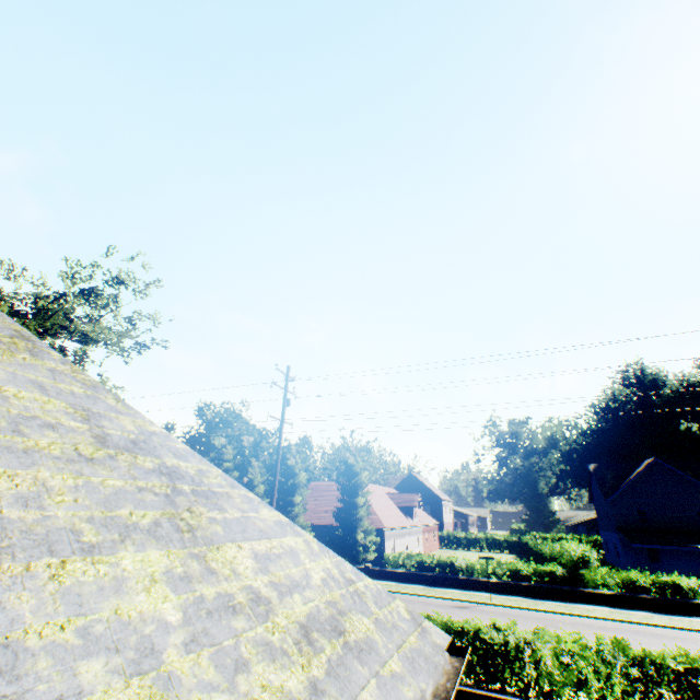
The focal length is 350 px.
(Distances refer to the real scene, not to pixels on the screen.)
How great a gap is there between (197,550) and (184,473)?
3.32ft

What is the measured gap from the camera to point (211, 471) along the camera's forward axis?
3879 millimetres

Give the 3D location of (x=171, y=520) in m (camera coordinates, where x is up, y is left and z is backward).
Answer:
(-1.33, 1.40, -2.74)

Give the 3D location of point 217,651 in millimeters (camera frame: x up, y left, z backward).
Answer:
(-1745, 770, -2027)

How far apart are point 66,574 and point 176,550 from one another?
76 centimetres

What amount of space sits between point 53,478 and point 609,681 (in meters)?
14.4

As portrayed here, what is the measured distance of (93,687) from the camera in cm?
149

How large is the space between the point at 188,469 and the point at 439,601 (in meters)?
23.6

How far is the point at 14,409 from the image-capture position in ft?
8.68

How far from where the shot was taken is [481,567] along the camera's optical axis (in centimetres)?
2506

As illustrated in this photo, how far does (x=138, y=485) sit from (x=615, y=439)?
65671 mm

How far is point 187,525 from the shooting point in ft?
9.25

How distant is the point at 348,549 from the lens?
29812 mm

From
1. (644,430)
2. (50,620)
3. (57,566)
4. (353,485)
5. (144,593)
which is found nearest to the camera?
(50,620)

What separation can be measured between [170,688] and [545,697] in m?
12.8

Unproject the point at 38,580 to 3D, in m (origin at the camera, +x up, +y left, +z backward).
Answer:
(-1.13, 1.53, -1.72)

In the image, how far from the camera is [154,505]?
2760 millimetres

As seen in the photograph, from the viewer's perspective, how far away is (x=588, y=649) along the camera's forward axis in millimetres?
10109

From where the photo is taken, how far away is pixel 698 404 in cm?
5066

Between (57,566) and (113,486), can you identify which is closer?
(57,566)

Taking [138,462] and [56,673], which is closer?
[56,673]

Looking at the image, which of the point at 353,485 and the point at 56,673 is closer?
the point at 56,673

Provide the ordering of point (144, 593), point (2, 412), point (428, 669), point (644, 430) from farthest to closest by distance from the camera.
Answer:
point (644, 430), point (428, 669), point (2, 412), point (144, 593)
